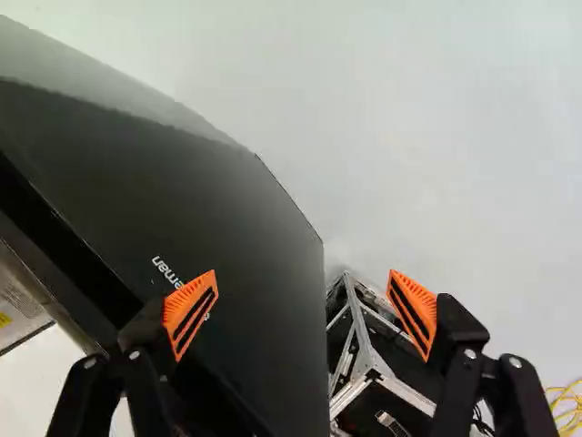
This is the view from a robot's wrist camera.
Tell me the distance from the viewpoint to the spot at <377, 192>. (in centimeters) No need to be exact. 88 cm
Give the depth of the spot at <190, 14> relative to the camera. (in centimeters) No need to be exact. 79 cm
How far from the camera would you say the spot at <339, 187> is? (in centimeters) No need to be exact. 88 cm
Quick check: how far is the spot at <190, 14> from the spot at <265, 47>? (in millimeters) 316 mm
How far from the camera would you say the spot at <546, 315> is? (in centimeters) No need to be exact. 93 cm
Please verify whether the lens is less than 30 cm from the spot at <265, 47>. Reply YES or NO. NO
